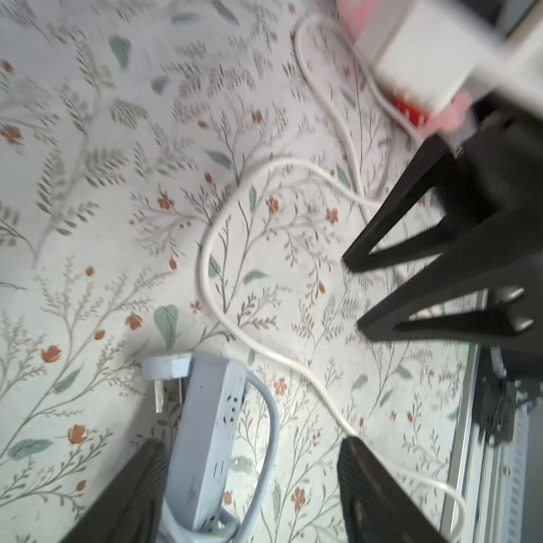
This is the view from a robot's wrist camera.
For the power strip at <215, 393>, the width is 4 centimetres.
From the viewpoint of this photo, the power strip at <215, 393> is 20 centimetres away.
